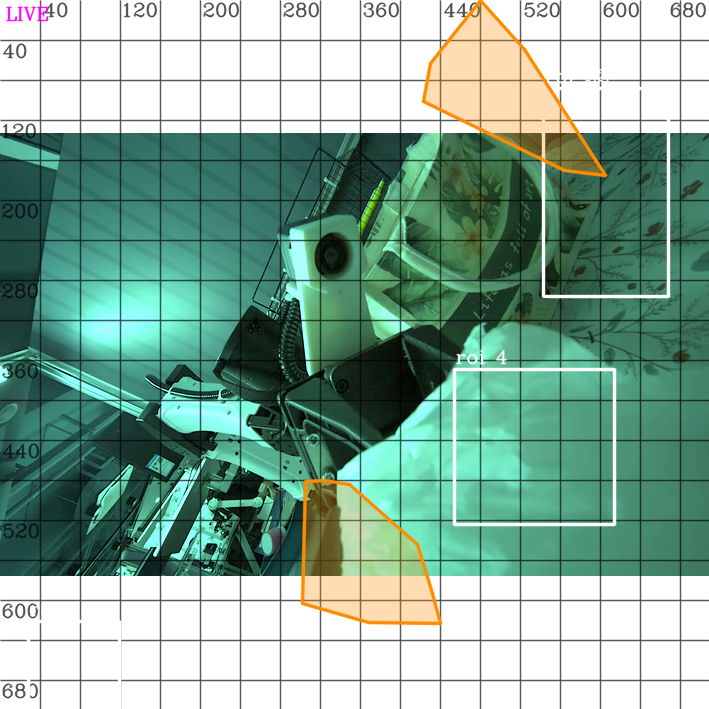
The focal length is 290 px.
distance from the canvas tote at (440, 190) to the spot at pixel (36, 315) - 40.3 inches
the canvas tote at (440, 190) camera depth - 11.7 inches
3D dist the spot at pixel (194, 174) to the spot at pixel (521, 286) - 28.3 inches
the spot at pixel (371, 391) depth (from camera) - 6.7 inches
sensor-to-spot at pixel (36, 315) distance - 28.9 inches
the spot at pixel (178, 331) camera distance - 30.1 inches
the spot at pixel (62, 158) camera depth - 25.1 inches
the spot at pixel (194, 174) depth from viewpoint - 25.9 inches
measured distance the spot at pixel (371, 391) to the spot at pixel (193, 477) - 39.1 inches
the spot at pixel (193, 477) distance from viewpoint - 36.3 inches
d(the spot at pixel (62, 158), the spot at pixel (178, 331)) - 16.6 inches
